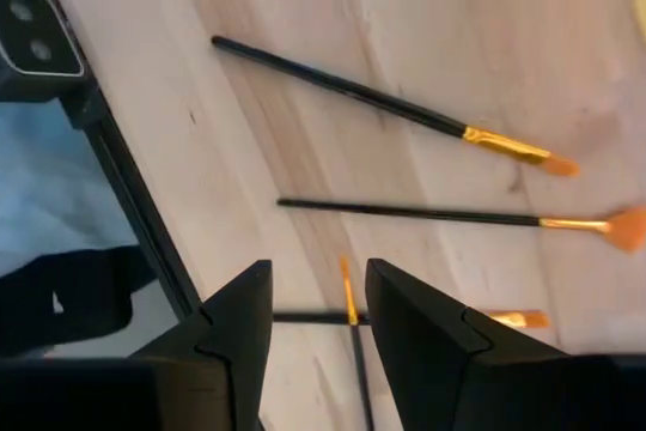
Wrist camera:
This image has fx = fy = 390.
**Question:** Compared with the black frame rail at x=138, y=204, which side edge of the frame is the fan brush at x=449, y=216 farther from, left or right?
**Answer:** left

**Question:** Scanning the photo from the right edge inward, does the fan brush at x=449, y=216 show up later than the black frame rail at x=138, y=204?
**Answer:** no

